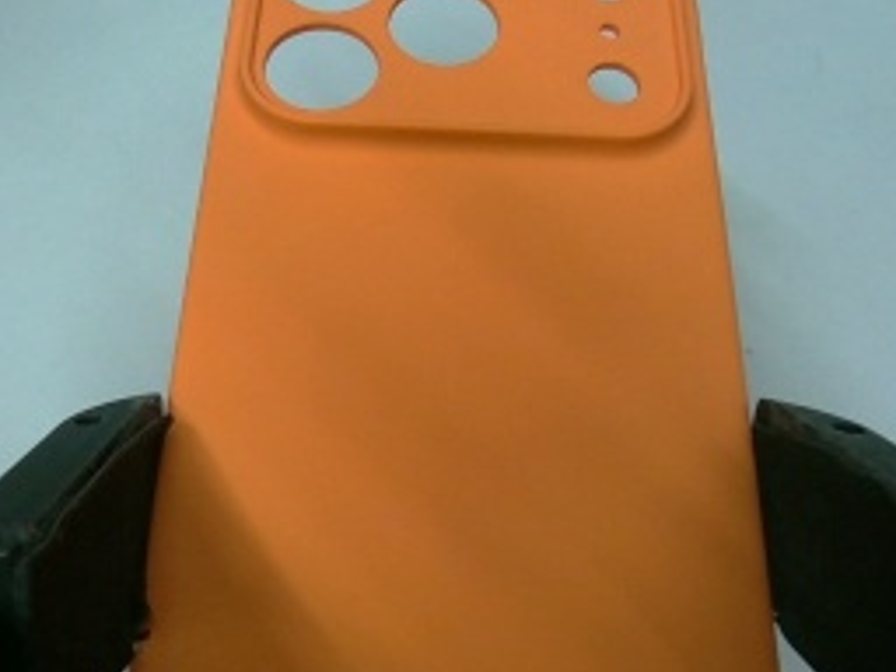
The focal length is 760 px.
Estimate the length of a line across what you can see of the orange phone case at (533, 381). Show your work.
Real size: about 6.5 cm
Edges: (173, 381), (740, 381)
Size in the image = 740 - 173 = 567 px
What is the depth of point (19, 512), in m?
0.06
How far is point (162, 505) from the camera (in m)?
0.08
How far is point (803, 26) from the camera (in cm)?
19.9
